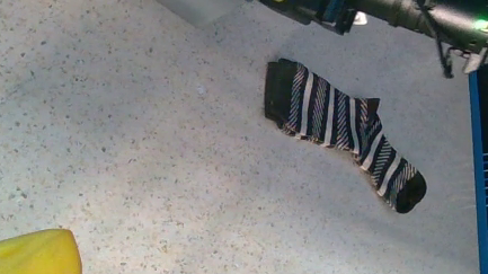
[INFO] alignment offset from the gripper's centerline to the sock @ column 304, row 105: 2.4 cm to the right / 18.5 cm down
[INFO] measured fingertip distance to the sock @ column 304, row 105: 44.9 cm
